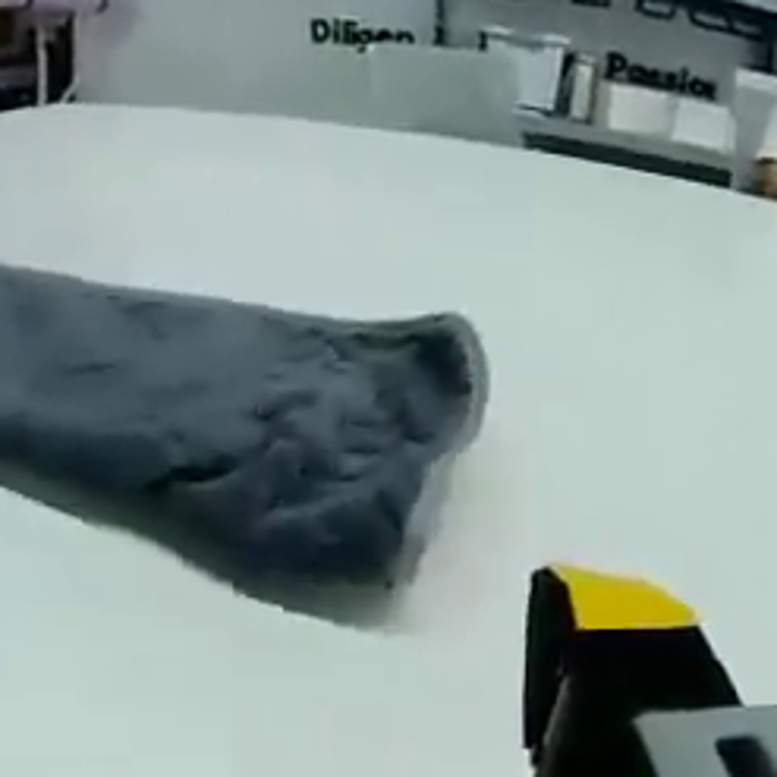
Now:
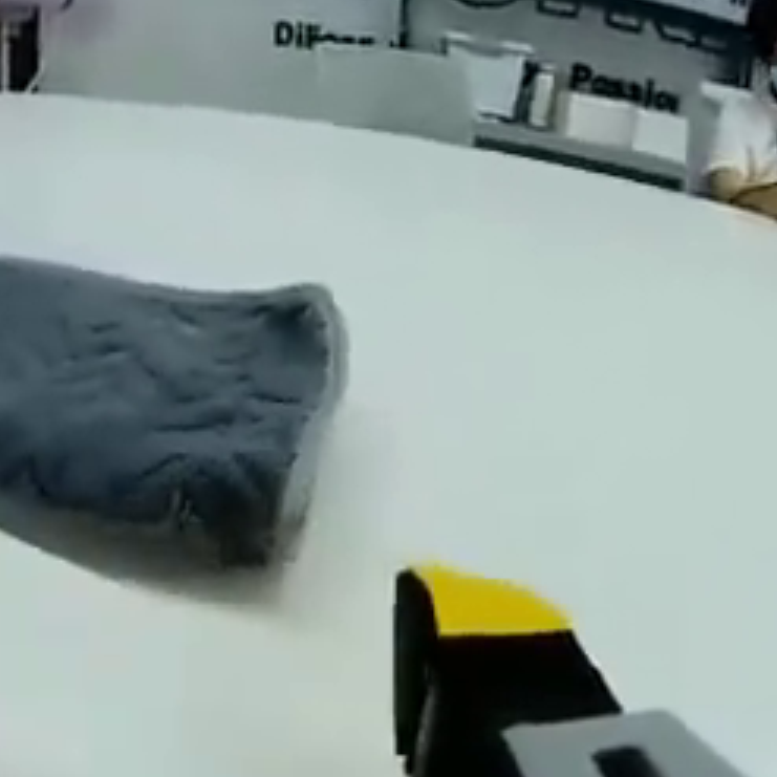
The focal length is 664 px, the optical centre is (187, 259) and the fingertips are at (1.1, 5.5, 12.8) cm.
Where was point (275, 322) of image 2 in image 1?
[420, 353]
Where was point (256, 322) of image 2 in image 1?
[402, 352]
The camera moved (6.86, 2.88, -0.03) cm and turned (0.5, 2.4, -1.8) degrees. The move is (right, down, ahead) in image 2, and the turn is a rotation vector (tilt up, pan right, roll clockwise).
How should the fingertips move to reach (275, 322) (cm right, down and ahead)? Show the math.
In image 1: (420, 353)
Lens distortion: too large to triangulate
Depth by eye: about 27.7 cm
Right of the camera = (x - centre x) * depth / focal length = (275 - 187) * 27.7 / 664 = 3.7 cm
Down from the camera = (y - centre y) * depth / focal length = (322 - 259) * 27.7 / 664 = 2.6 cm
Offset = (right, down, depth) - fingertips = (3.7, 2.6, 27.7) - (1.1, 5.5, 12.8) = (2.6, -2.9, 14.9) cm
If I closed now, would that point be between the fingertips? no
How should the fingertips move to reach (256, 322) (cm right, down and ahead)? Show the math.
In image 1: (402, 352)
Lens distortion: too large to triangulate
Depth by eye: about 28.4 cm
Right of the camera = (x - centre x) * depth / focal length = (256 - 187) * 28.4 / 664 = 3.0 cm
Down from the camera = (y - centre y) * depth / focal length = (322 - 259) * 28.4 / 664 = 2.7 cm
Offset = (right, down, depth) - fingertips = (3.0, 2.7, 28.4) - (1.1, 5.5, 12.8) = (1.9, -2.8, 15.6) cm
If I closed now, would that point be between the fingertips? no
